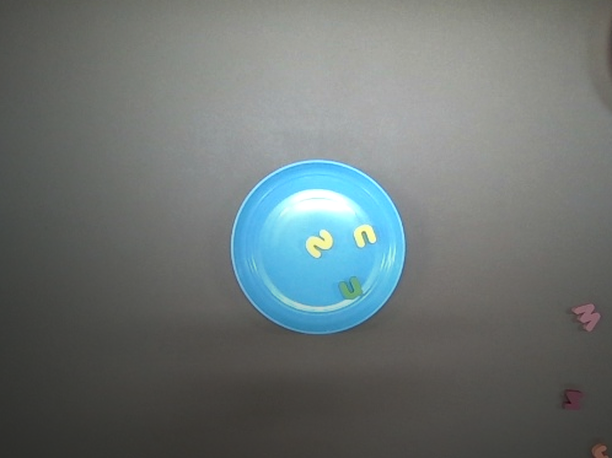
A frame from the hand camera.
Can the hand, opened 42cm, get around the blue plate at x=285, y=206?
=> Yep
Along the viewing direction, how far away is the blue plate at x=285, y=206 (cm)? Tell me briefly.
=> It's about 55.0cm away.
